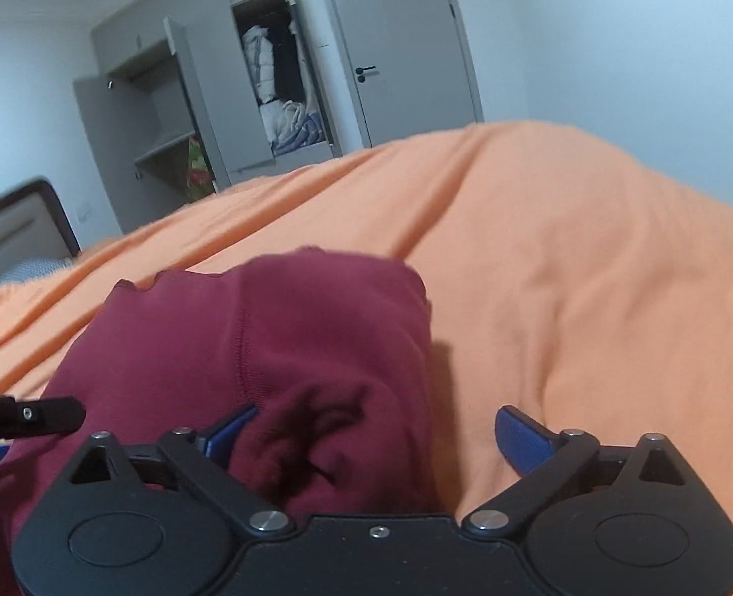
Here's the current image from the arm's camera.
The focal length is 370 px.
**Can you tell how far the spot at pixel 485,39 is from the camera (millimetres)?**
The spot at pixel 485,39 sits about 2125 millimetres away.

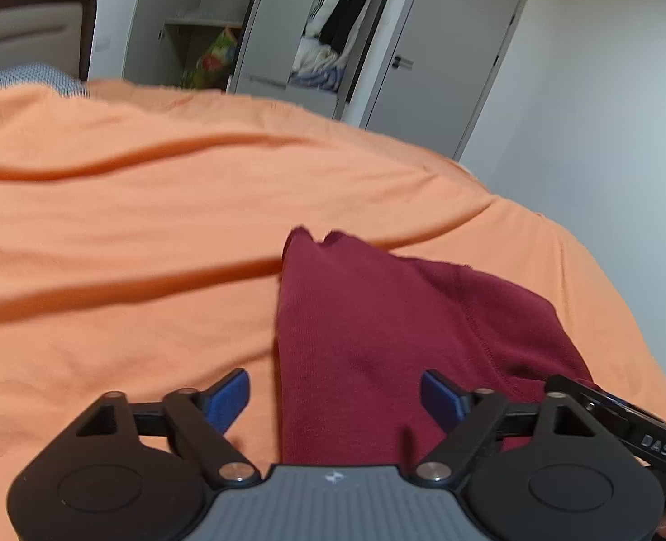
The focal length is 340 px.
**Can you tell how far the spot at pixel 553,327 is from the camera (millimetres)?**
The spot at pixel 553,327 sits about 231 millimetres away.

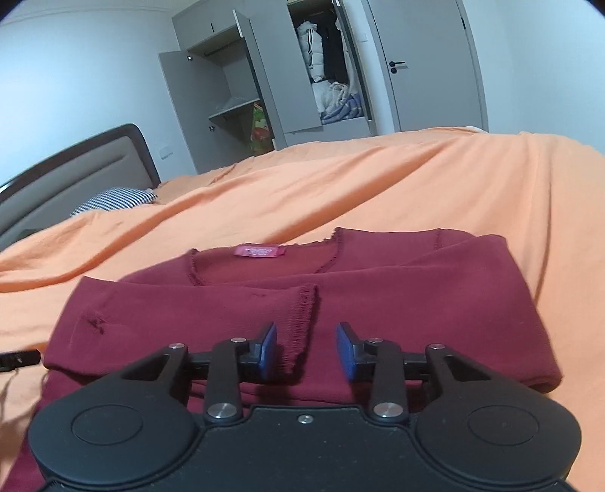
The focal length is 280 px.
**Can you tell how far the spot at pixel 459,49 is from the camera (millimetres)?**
The spot at pixel 459,49 sits about 1655 millimetres away.

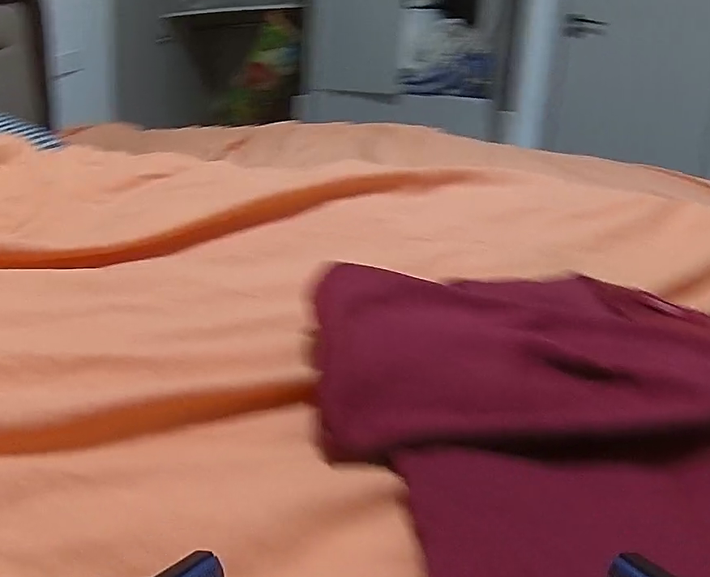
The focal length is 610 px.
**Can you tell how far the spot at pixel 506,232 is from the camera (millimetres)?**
The spot at pixel 506,232 sits about 519 millimetres away.

